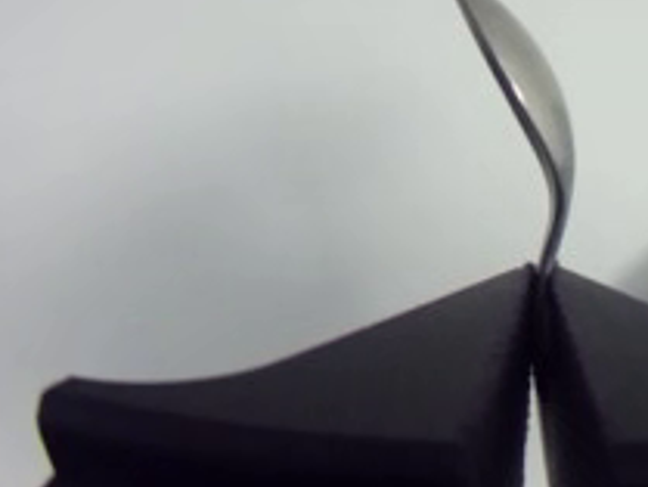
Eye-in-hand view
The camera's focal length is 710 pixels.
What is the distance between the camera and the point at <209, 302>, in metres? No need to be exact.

Approx. 0.27 metres.

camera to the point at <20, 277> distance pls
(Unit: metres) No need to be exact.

Approx. 0.30 metres.

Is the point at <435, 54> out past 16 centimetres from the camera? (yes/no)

Yes.

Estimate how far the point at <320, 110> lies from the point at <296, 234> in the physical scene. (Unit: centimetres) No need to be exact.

Approx. 5 centimetres.

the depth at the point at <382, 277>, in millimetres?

Approx. 255 millimetres.

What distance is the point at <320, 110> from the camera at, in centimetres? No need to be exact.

Approx. 28 centimetres.

